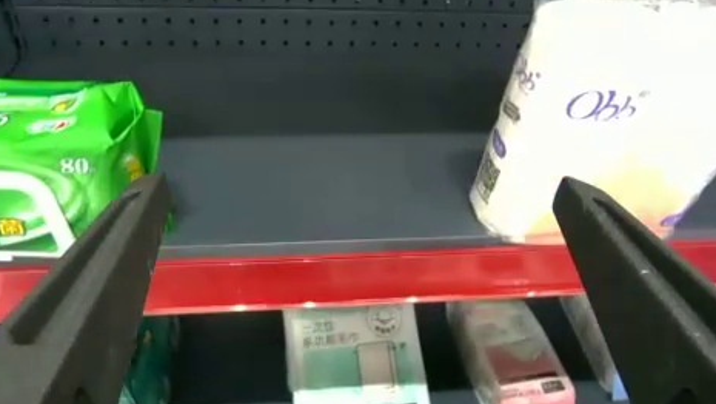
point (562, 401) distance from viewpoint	26.7 inches.
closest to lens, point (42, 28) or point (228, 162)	Point (228, 162).
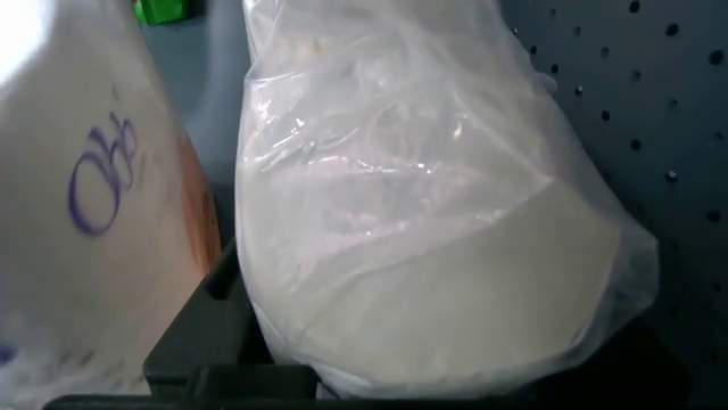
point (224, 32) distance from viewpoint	15.1 inches.
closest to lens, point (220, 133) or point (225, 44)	Point (220, 133).
